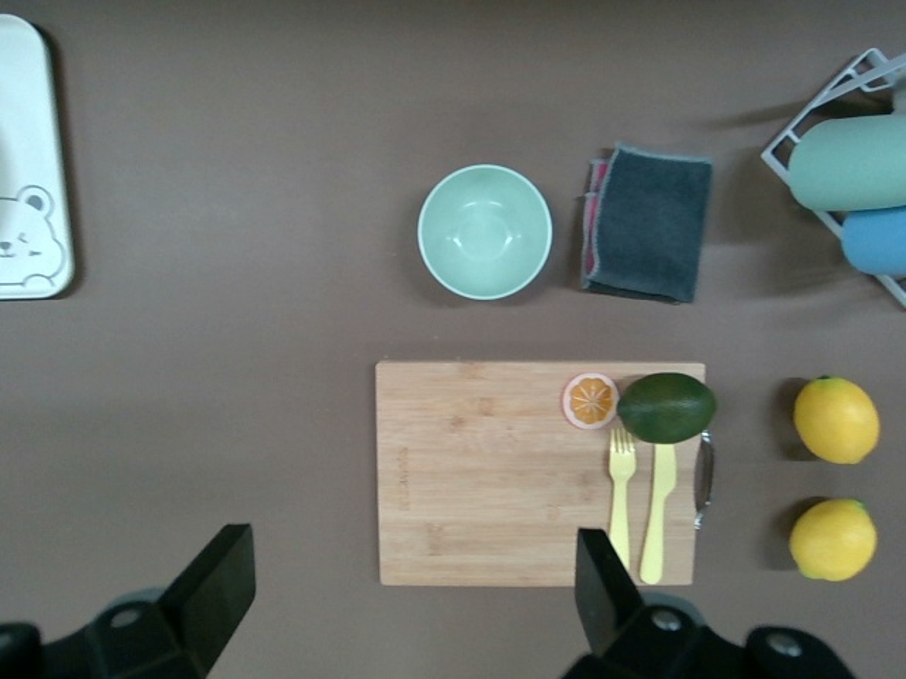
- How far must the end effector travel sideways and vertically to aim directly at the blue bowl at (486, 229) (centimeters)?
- Roughly 4.4 centimetres right and 12.6 centimetres up.
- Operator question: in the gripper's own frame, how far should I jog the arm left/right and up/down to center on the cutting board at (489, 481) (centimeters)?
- Move 4.8 centimetres right and 13.1 centimetres down.
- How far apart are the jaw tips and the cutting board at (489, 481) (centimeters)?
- Distance is 41.4 centimetres.
